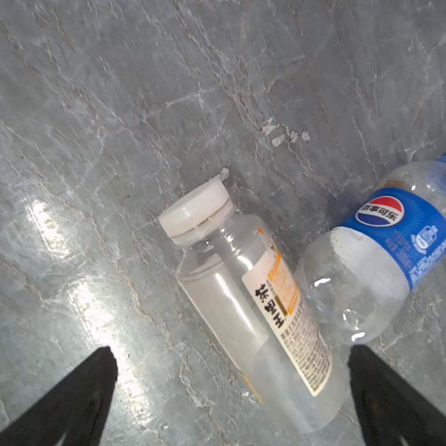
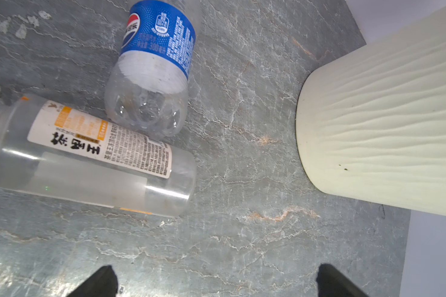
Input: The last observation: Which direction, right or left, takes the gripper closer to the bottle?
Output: left
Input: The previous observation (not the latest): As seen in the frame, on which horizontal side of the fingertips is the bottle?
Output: right
